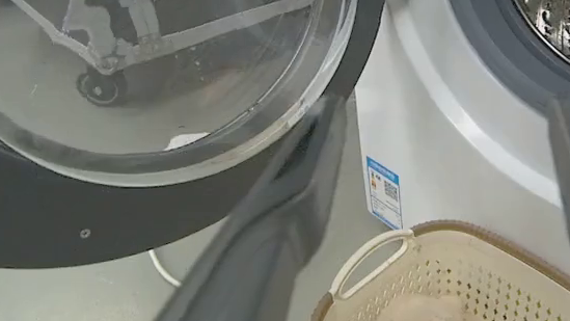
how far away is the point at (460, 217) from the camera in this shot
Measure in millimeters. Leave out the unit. 600
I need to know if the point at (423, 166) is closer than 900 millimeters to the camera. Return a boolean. True
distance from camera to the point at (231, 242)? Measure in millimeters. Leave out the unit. 81
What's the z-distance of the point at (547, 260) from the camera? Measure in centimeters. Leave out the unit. 50.1
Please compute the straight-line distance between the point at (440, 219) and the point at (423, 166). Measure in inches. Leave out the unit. 2.9
